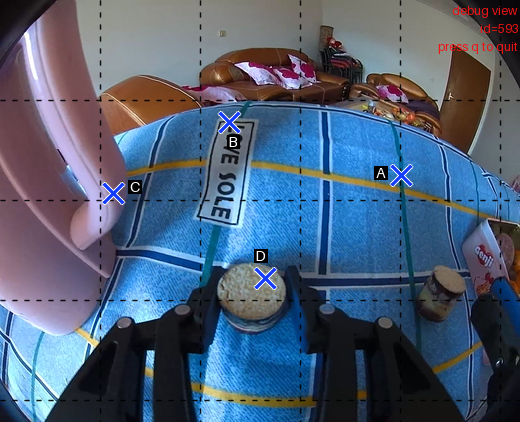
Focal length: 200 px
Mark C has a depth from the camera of 7.8 cm.
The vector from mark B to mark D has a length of 13.6 cm.
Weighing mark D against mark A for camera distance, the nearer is mark D.
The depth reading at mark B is 16.0 cm.
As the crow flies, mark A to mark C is 21.9 cm.
